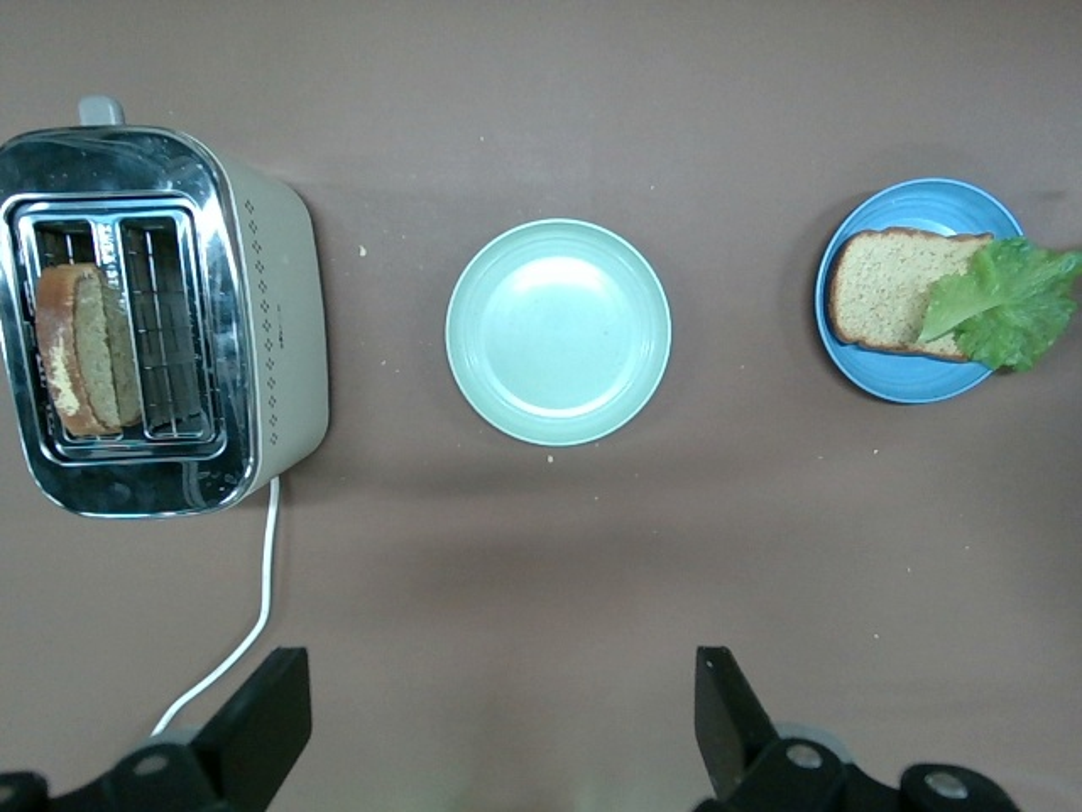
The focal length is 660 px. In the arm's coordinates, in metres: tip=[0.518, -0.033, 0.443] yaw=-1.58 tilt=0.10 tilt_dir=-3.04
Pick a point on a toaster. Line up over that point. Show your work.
Toaster: pixel (205, 244)
Going straight down, the gripper lands at: (530, 392)
Offset right in the picture ~ -0.195 m
Offset up in the picture ~ 0.125 m
Picture right, in the arm's axes = (cos(yaw), sin(yaw)) = (cos(-1.58), sin(-1.58)) = (-0.009, -1.000)
Picture up, in the arm's axes = (-sin(yaw), cos(yaw)) = (1.000, -0.009)
Move = offset right * picture right + offset up * picture up = -0.195 * (-0.009, -1.000) + 0.125 * (1.000, -0.009) = (0.127, 0.194) m
New position = tip + move = (0.518, -0.033) + (0.127, 0.194) = (0.645, 0.161) m
Distance to move = sqrt(0.127**2 + 0.194**2) = 0.232 m
Lined up already (within 0.02 m)? 0.232 >= 0.02, so no
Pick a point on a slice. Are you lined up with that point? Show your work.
Slice: pixel (80, 317)
Going straight down, the gripper lands at: (530, 392)
Offset right in the picture ~ -0.256 m
Offset up in the picture ~ 0.084 m
Picture right, in the arm's axes = (cos(yaw), sin(yaw)) = (cos(-1.58), sin(-1.58)) = (-0.009, -1.000)
Picture up, in the arm's axes = (-sin(yaw), cos(yaw)) = (1.000, -0.009)
Move = offset right * picture right + offset up * picture up = -0.256 * (-0.009, -1.000) + 0.084 * (1.000, -0.009) = (0.086, 0.255) m
New position = tip + move = (0.518, -0.033) + (0.086, 0.255) = (0.604, 0.222) m
Distance to move = sqrt(0.086**2 + 0.255**2) = 0.269 m
Lined up (within 0.02 m)? 0.269 >= 0.02, so no
